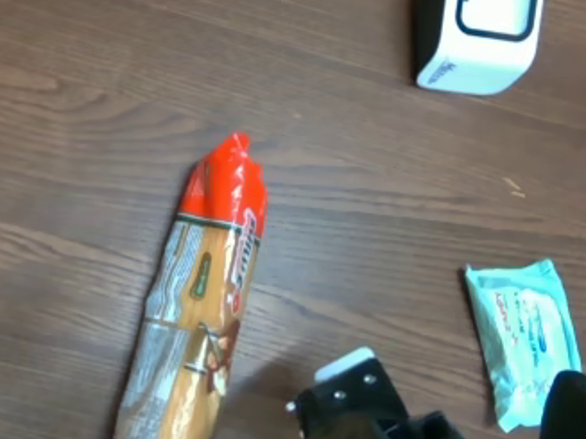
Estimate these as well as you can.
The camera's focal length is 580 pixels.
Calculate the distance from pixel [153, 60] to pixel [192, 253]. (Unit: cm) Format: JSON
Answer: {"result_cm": 17.6}
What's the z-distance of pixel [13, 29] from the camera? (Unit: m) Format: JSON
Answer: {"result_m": 0.444}
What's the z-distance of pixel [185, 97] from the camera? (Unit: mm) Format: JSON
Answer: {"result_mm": 477}
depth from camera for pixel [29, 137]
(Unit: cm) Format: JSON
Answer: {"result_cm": 43.3}
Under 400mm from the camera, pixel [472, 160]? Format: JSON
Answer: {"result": false}
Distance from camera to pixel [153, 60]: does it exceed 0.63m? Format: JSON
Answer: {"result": false}
